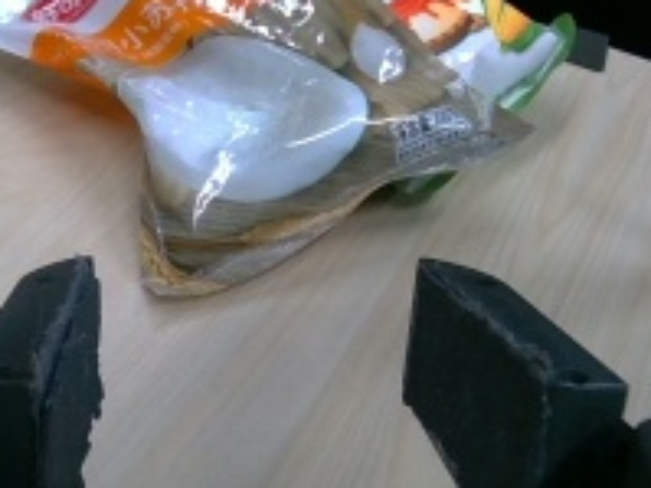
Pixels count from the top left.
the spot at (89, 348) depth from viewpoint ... 9.2 centimeters
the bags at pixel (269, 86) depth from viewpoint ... 26.6 centimeters
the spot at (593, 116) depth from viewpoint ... 37.7 centimeters
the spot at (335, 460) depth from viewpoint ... 19.9 centimeters
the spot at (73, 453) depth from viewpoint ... 8.0 centimeters
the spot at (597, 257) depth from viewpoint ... 29.4 centimeters
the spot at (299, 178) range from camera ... 24.5 centimeters
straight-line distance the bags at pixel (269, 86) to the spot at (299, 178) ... 4.3 centimeters
